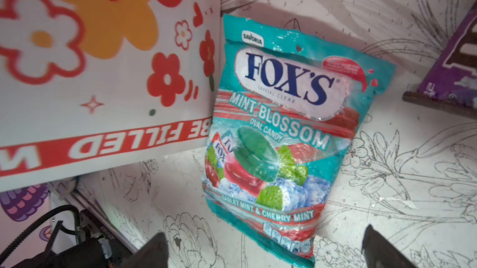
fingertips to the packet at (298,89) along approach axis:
76 mm
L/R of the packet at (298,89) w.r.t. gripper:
right
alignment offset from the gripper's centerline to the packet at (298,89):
right by 22 mm, then up by 44 mm
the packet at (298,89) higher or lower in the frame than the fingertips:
higher
